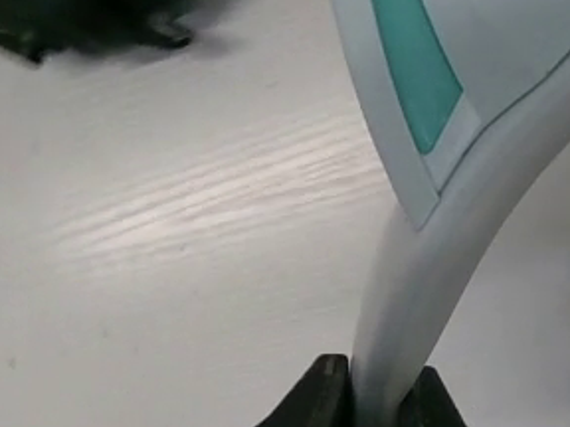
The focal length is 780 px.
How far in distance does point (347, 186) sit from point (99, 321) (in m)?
0.141

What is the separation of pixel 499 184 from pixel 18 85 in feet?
1.099

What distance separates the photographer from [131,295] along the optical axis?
0.399m

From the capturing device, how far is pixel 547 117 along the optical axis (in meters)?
0.105

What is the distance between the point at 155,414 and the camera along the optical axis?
1.315 feet

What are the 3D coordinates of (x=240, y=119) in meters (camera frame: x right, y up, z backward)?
(-0.020, 0.044, -0.384)

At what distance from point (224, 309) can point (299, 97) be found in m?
0.109

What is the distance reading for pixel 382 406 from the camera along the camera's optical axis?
12.4 cm

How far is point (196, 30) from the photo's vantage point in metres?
0.385

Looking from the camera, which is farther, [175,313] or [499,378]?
[175,313]

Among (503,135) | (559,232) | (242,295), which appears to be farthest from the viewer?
(242,295)

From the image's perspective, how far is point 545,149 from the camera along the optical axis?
0.108 meters

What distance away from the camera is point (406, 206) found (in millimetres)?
113

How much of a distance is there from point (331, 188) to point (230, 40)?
8.4 centimetres

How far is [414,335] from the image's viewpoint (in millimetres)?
123

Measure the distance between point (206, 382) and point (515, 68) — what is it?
31.7 centimetres

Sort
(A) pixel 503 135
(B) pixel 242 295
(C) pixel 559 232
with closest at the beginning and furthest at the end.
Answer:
(A) pixel 503 135 → (C) pixel 559 232 → (B) pixel 242 295

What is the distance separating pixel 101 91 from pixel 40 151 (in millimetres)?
42

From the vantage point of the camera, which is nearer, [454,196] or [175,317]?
[454,196]

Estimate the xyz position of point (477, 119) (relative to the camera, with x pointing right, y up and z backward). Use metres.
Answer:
(0.027, 0.013, -0.108)

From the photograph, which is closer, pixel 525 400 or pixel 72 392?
pixel 525 400

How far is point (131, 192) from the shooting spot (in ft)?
1.298

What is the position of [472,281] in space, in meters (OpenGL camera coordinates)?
(0.091, -0.033, -0.369)
